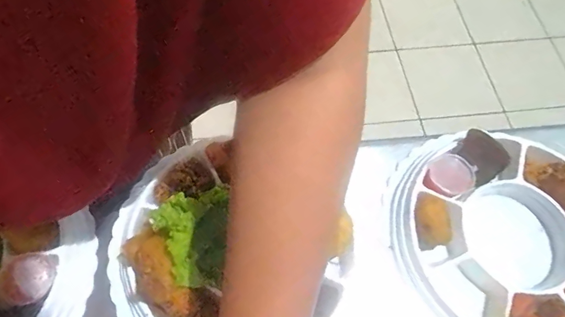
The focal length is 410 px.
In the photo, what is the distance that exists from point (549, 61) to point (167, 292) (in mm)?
1821

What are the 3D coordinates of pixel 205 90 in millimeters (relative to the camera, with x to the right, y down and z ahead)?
(-48, -42, 254)

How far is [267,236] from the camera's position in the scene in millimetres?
225

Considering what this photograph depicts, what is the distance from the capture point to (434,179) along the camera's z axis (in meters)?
0.388

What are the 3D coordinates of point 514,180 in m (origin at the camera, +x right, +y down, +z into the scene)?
(0.219, 0.021, 0.408)

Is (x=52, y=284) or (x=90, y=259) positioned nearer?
(x=52, y=284)

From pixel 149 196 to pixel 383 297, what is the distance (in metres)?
0.234

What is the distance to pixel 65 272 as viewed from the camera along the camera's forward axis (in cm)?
33.4

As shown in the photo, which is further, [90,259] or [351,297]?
[351,297]

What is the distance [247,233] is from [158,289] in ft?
0.408

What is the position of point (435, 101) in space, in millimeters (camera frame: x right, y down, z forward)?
(598, -225, 1685)

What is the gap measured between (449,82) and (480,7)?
355mm

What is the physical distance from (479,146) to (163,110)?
30.1 cm

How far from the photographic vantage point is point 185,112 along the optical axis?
0.262m

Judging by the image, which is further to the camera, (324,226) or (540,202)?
(540,202)

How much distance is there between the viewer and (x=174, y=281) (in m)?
0.309

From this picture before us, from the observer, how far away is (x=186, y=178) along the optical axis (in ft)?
1.226

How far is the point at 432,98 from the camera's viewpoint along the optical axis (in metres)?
1.690

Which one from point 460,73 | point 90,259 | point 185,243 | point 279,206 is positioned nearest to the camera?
point 279,206

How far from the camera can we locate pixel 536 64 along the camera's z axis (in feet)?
5.559

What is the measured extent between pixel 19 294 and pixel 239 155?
228mm

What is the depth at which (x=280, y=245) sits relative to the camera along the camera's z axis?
0.733 feet

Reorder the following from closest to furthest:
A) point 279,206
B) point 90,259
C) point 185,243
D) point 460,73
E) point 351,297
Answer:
1. point 279,206
2. point 185,243
3. point 90,259
4. point 351,297
5. point 460,73
